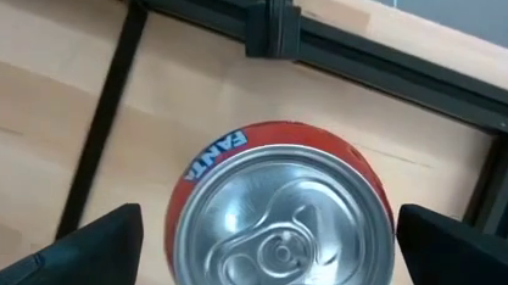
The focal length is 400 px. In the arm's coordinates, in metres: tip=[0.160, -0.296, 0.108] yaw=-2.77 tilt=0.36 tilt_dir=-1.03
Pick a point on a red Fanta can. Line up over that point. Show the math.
Red Fanta can: at (280, 251)
Spot straight below the gripper: (281, 225)
Gap right in the image ≈ -0.001 m
Gap up in the image ≈ -0.005 m
Image right, in the arm's axes = (cos(yaw), sin(yaw)) = (cos(-2.77), sin(-2.77)) = (-0.932, -0.363)
Image up, in the arm's axes = (-sin(yaw), cos(yaw)) = (0.363, -0.932)
Move = gap right * image right + gap up * image up = -0.001 * (-0.932, -0.363) + (-0.005) * (0.363, -0.932) = (-0.001, 0.005) m
Goal = tip + move = (0.160, -0.296) + (-0.001, 0.005) = (0.159, -0.291) m
Length of the move = sqrt((-0.001)^2 + 0.005^2) = 0.005 m
Already lined up (within 0.02 m)? 0.005 < 0.02, so yes
